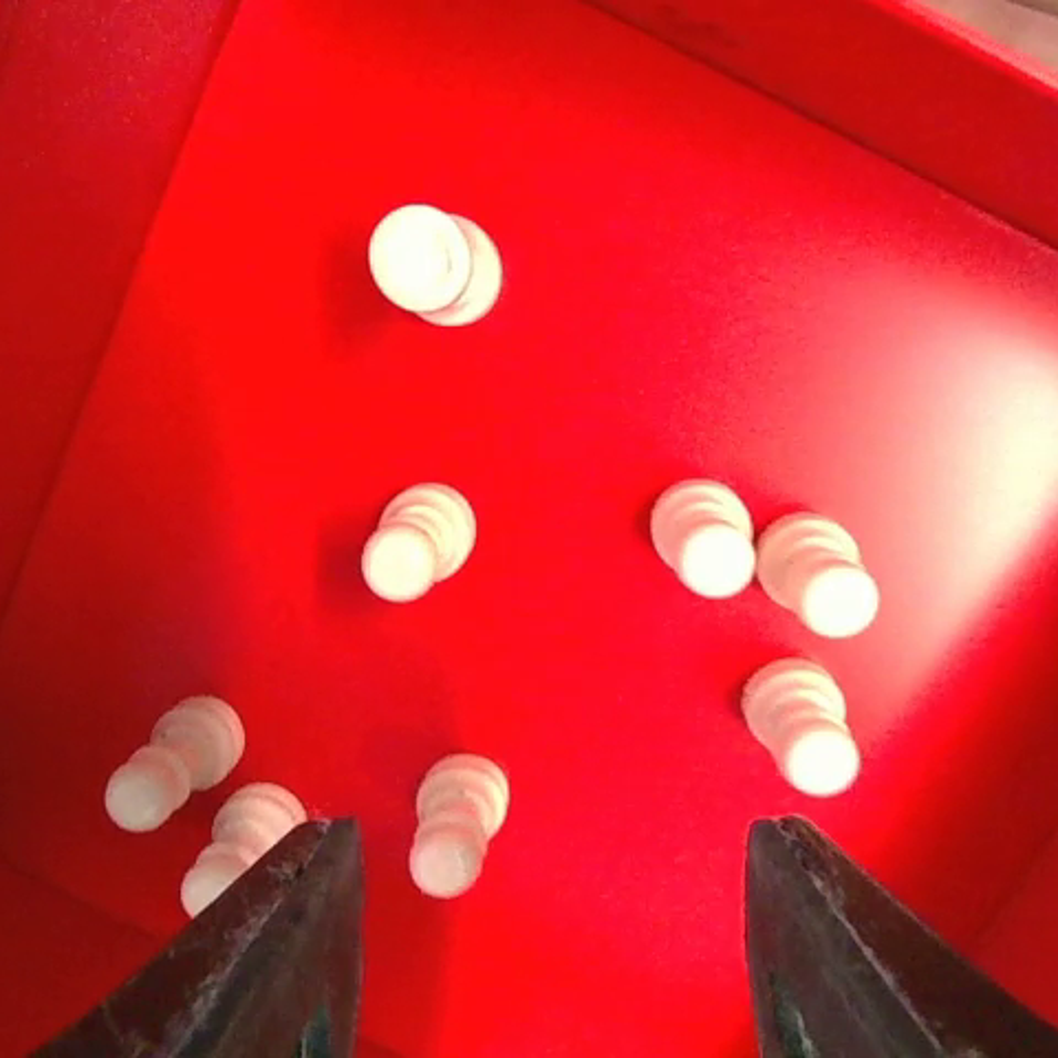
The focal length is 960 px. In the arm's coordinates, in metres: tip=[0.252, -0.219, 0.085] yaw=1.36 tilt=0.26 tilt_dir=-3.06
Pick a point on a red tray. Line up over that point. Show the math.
Red tray: at (895, 298)
Where the gripper would land: (583, 647)
Offset right in the picture: about 0.050 m
Offset up in the picture: about 0.058 m
Picture right, in the arm's axes = (cos(yaw), sin(yaw)) = (cos(1.36), sin(1.36)) = (0.209, 0.978)
Picture up, in the arm's axes = (-sin(yaw), cos(yaw)) = (-0.978, 0.209)
Move = offset right * picture right + offset up * picture up = 0.050 * (0.209, 0.978) + 0.058 * (-0.978, 0.209) = (-0.046, 0.061) m
Target = tip + move = (0.252, -0.219) + (-0.046, 0.061) = (0.206, -0.158) m
Distance to move = sqrt((-0.046)^2 + 0.061^2) = 0.076 m
Already lined up (within 0.02 m)? 0.076 >= 0.02, so no
